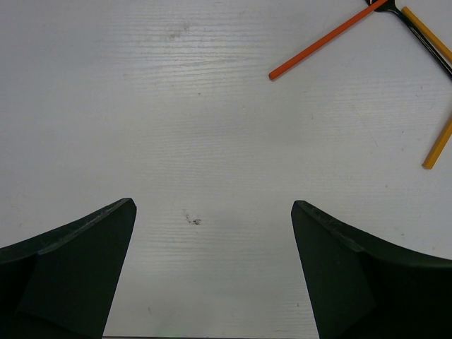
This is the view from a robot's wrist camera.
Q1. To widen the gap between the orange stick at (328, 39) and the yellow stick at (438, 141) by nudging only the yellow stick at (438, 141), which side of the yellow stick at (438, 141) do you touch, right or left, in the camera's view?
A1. Left

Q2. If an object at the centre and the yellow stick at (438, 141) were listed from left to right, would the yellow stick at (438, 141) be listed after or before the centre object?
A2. After

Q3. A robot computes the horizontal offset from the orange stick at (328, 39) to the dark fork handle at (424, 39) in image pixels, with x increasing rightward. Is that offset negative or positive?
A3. Positive

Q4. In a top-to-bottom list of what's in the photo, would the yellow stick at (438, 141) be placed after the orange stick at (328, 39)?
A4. Yes

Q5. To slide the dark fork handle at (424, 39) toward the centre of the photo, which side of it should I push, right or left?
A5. Right

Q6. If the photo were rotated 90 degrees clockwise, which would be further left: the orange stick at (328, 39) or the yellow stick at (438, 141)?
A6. The yellow stick

